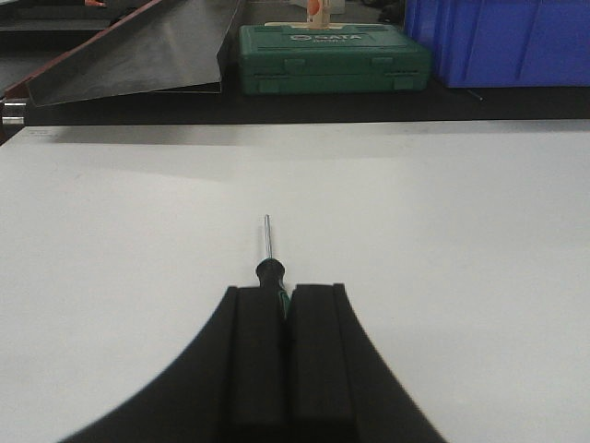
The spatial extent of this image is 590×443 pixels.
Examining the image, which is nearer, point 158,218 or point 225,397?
point 225,397

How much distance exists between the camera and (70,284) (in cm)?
43.0

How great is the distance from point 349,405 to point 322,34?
0.935 metres

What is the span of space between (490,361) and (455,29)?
632mm

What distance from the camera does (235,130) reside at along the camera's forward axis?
78.0cm

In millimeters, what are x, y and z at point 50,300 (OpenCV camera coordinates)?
(-212, 90, 412)

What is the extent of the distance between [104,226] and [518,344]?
0.428 meters

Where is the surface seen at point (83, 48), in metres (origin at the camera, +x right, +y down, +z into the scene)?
(-0.412, -0.312, 0.936)

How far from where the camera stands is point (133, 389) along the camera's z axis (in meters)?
0.333

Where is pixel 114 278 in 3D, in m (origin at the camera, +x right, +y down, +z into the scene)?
(-0.163, 0.074, 0.438)

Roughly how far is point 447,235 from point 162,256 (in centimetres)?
30.9

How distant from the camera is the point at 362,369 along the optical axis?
0.264 ft

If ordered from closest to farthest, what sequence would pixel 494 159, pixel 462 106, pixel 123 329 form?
pixel 123 329 → pixel 494 159 → pixel 462 106

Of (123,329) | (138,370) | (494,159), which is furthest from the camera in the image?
(494,159)

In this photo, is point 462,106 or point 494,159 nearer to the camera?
point 494,159

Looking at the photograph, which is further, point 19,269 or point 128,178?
point 128,178

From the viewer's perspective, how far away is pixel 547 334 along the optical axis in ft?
1.250

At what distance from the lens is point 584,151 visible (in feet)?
2.321

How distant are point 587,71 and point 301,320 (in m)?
0.966

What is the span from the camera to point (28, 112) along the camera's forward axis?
819 mm

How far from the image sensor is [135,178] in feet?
2.036

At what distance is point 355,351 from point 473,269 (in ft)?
1.343

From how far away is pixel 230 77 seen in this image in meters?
0.846
